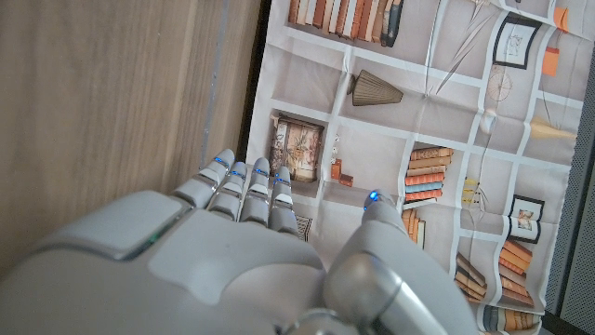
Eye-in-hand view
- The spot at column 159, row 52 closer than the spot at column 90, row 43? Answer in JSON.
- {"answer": false}
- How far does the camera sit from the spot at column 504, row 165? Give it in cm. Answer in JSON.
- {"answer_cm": 53.3}
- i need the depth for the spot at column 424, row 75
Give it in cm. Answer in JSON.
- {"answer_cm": 49.6}
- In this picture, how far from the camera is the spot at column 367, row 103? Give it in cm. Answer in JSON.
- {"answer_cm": 49.2}
